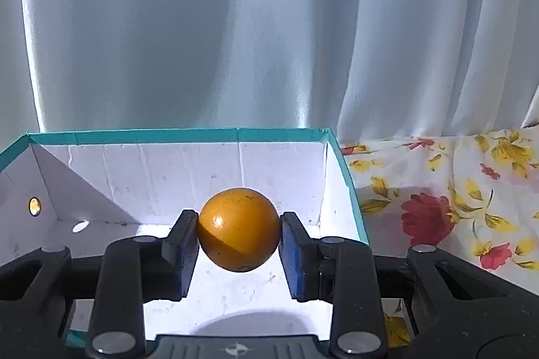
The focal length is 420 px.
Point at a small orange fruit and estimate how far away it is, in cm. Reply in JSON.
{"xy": [238, 227], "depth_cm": 12.2}
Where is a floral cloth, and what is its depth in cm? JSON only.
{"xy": [536, 207], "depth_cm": 36.6}
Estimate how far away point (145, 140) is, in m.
0.359
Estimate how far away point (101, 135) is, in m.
0.359
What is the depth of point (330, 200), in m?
0.345
